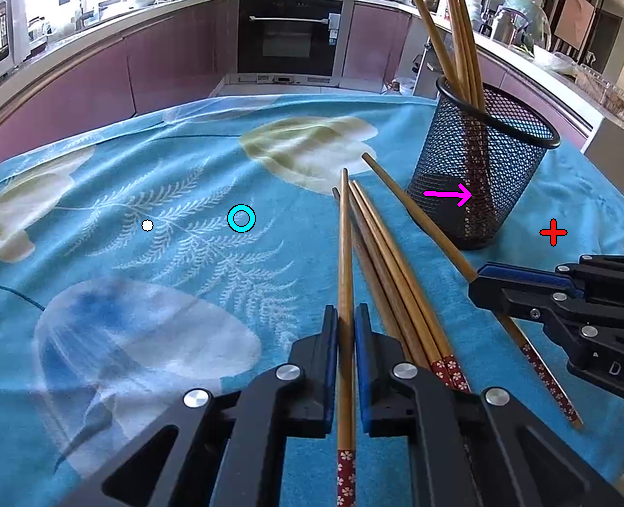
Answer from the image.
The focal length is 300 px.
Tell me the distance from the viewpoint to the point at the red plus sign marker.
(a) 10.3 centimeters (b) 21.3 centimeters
(b) 21.3 centimeters
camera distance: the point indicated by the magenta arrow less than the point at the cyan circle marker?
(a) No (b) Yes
(b) Yes
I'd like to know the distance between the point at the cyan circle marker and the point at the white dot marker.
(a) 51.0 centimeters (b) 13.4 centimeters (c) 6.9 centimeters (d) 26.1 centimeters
(c) 6.9 centimeters
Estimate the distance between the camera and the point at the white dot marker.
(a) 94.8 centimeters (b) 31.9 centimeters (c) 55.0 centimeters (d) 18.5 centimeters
(d) 18.5 centimeters
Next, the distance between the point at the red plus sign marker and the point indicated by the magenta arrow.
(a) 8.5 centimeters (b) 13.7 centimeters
(b) 13.7 centimeters
